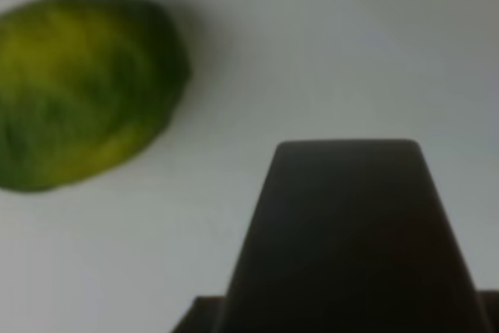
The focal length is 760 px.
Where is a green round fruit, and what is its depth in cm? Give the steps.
Location: (62, 91)
Endpoints: (32, 0), (96, 173)
Apparent span = sqrt((96 - 32)^2 + (173 - 0)^2) = 184 px
Actual span ≈ 6.0 cm
Distance from the camera = focal length * actual span / apparent span = 760 * 6.0 / 184 = 24.8 cm
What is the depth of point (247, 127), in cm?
29.6
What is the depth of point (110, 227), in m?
0.301
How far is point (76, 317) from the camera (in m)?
0.306
